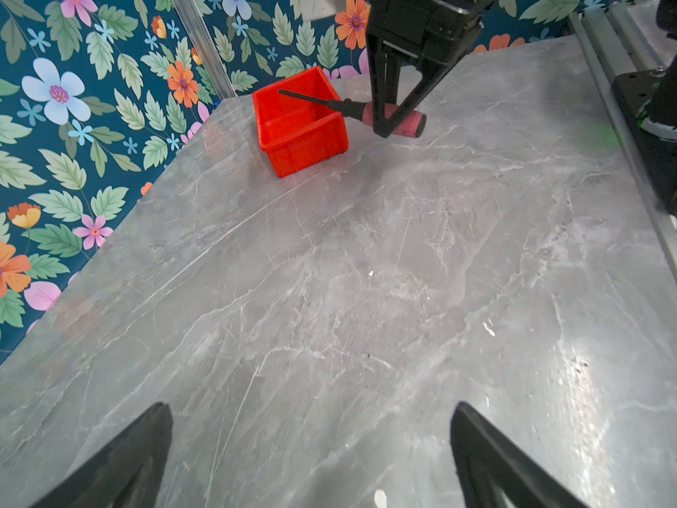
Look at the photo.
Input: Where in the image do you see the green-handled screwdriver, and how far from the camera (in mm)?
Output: No green-handled screwdriver in view.
Input: Does this frame include the screwdriver? (yes/no)
Output: Yes.
